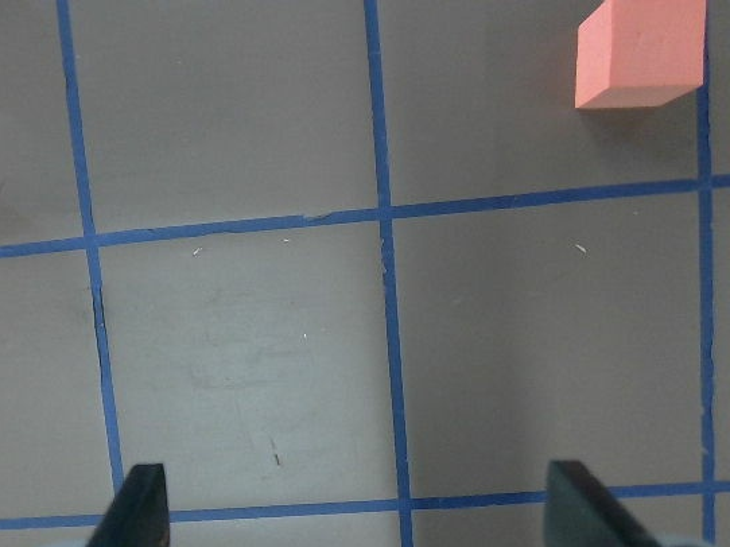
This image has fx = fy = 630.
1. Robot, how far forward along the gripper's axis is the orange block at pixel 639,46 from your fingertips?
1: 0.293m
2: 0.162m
1
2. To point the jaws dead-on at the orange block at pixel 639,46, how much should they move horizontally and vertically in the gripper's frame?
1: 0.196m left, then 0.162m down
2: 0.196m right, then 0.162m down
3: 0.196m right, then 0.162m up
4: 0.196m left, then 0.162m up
3
